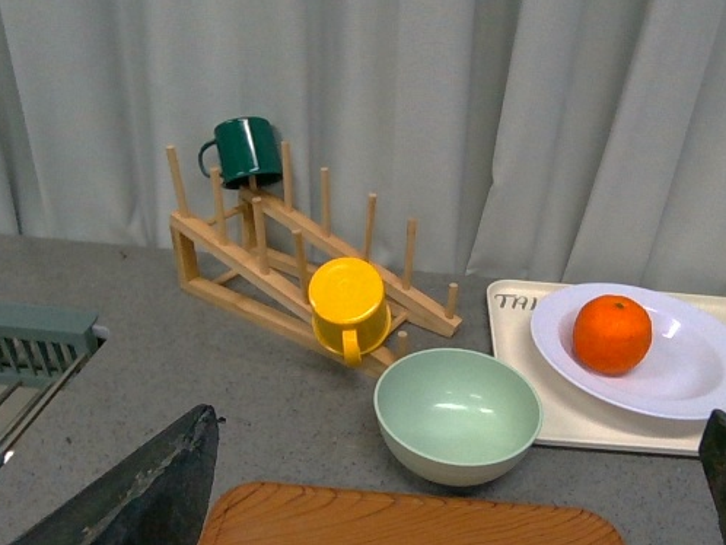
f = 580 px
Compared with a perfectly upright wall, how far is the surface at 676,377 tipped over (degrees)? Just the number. 89
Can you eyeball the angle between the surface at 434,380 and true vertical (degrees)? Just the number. 27
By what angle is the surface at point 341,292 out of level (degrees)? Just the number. 34
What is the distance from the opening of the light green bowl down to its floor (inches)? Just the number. 2.0
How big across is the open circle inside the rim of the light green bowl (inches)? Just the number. 5.1
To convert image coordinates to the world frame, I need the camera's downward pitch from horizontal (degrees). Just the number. 28
